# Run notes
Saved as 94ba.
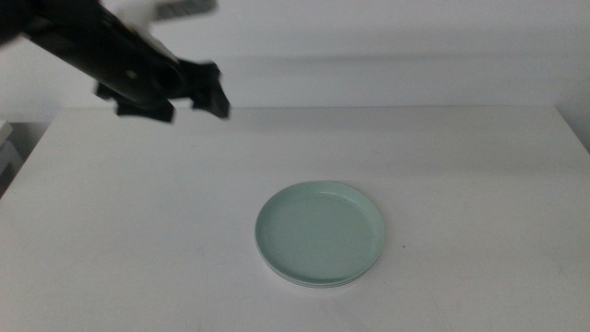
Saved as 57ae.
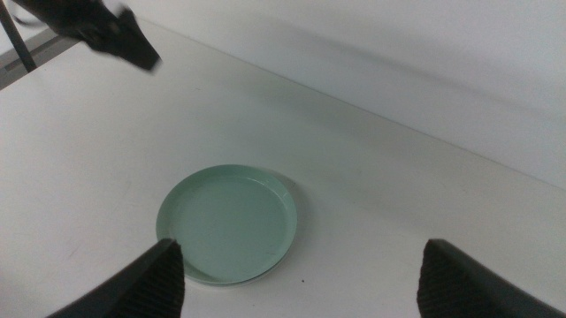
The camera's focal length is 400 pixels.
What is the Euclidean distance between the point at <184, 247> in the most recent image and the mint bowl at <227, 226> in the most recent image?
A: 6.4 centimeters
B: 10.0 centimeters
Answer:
A
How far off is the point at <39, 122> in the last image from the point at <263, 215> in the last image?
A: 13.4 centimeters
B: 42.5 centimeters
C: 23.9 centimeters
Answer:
B
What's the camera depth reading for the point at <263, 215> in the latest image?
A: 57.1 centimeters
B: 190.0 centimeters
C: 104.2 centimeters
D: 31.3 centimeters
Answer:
A
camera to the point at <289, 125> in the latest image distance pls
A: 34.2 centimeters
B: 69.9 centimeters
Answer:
B
